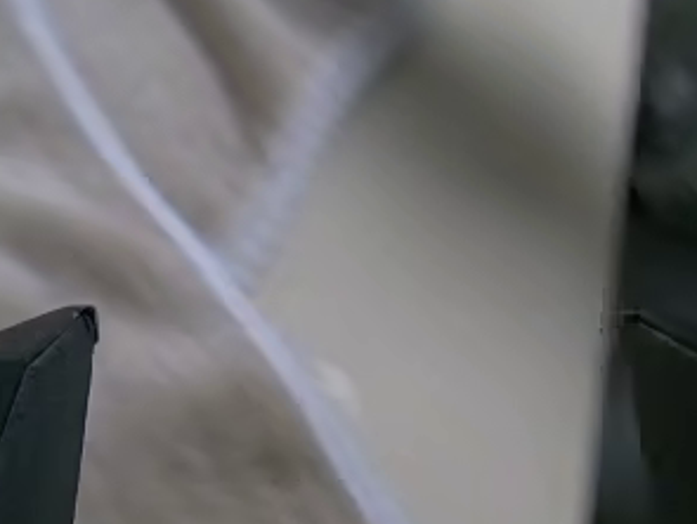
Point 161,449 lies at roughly 234 millimetres from the camera.
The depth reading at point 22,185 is 265 millimetres.
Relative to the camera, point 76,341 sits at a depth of 117 millimetres.
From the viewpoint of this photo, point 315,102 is 331 millimetres away.
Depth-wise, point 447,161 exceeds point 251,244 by 46 millimetres.
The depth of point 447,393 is 269 millimetres.
